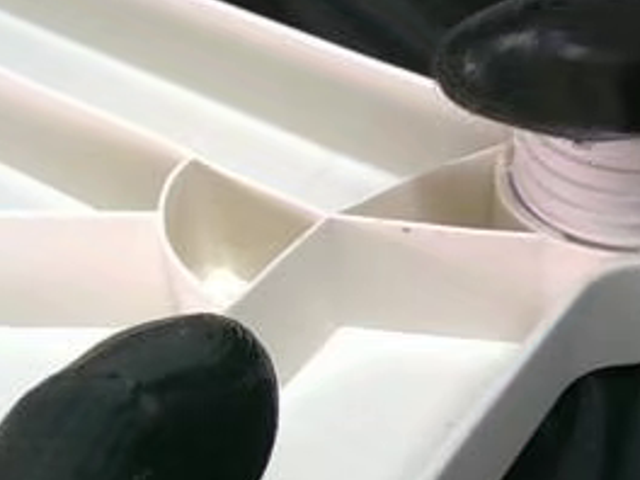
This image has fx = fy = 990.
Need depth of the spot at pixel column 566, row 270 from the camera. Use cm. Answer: Maybe 19.1 cm.
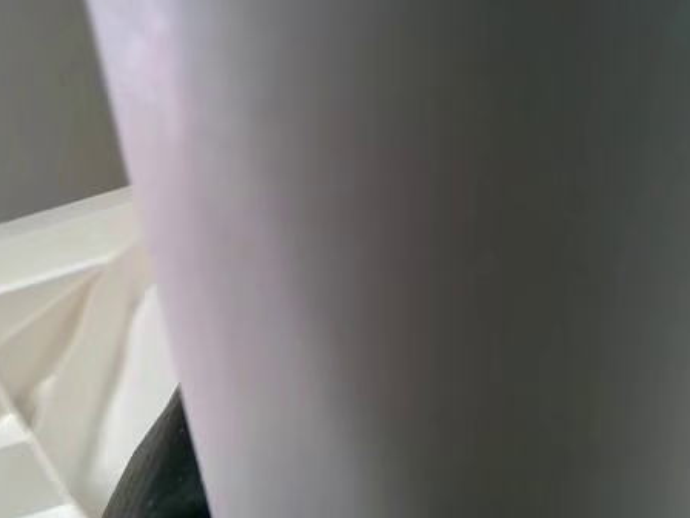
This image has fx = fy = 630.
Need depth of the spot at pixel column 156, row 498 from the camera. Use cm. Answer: Maybe 6.4 cm.
